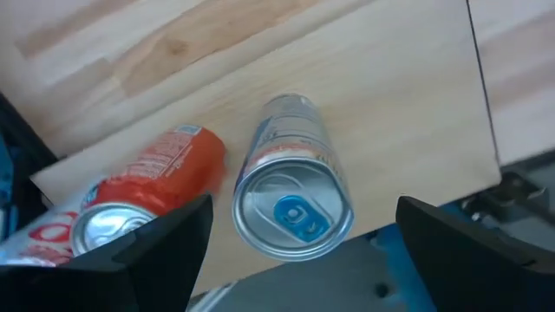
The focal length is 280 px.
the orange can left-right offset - 3.2 inches left
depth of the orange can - 5.1 inches
